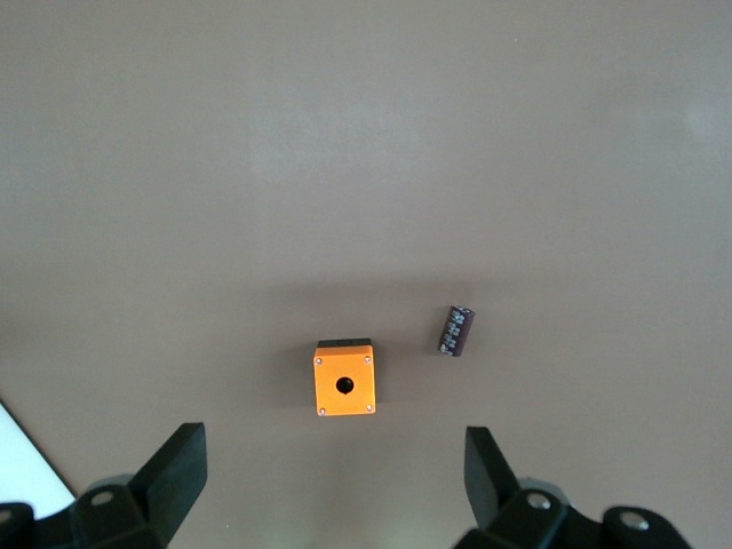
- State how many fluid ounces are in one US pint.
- There are 16 US fluid ounces in one US pint.
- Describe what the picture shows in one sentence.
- An orange box with a black back and a round hole in its front lies near a small dark cylinder with light markings, with two black gripper fingers at the bottom of the view.
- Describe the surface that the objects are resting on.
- They are on a smooth, plain, greyish-beige surface.
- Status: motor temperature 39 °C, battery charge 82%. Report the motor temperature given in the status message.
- The motor temperature is 39 °C.
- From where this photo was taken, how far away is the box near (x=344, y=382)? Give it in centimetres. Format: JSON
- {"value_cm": 55.3}
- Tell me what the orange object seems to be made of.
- Plastic, with metal screws
